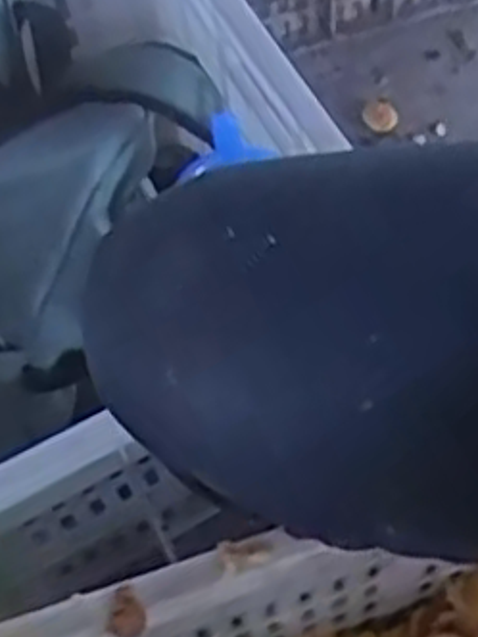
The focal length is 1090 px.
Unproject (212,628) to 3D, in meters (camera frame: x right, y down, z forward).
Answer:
(-0.012, 0.150, 0.558)

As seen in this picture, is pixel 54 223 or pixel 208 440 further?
pixel 54 223

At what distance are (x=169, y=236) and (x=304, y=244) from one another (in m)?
0.045

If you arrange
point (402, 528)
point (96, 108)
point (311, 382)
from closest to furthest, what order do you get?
point (311, 382) < point (402, 528) < point (96, 108)

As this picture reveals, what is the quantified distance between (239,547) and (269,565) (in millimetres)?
16

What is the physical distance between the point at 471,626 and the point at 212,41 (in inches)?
15.91

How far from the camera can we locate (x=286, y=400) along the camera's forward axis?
35.2cm

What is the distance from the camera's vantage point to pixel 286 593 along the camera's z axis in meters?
0.554

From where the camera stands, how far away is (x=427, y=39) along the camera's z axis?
99.9 centimetres

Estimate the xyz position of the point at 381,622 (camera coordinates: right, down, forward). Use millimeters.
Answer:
(84, 177, 662)

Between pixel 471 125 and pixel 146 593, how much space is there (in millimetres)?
584

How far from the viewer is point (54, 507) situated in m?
0.596

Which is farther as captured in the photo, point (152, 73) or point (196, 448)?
point (152, 73)

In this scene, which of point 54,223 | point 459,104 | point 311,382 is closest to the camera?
point 311,382

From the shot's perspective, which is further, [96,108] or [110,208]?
[96,108]

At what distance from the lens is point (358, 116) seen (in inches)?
37.61

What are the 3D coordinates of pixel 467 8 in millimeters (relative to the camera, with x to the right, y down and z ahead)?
(218, -294, 1001)

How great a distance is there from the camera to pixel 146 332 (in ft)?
1.165

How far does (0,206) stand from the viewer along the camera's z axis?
64.4cm

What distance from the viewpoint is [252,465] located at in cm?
37.1

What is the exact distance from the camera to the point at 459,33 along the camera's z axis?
99.6 cm

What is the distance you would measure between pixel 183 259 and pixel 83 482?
263mm

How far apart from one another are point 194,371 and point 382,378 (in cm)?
6.0
